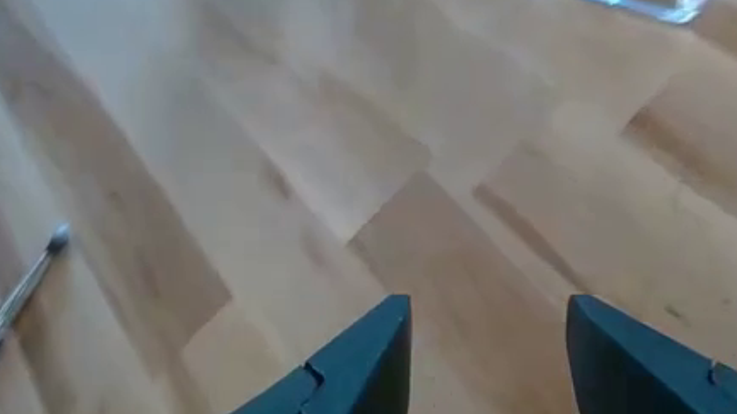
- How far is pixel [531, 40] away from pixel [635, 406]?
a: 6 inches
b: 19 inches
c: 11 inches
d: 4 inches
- a
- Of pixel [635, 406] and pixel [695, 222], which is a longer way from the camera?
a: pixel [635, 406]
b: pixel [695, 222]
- b
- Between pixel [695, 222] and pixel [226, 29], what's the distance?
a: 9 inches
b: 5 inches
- a
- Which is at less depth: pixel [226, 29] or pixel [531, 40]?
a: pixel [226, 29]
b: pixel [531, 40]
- b
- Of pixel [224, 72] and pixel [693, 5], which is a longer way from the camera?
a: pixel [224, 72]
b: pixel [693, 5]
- a
